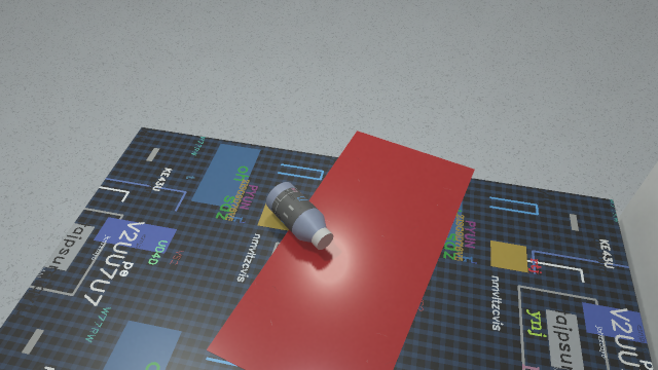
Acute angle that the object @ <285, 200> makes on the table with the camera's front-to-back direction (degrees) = 40 deg
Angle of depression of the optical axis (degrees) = 47 deg
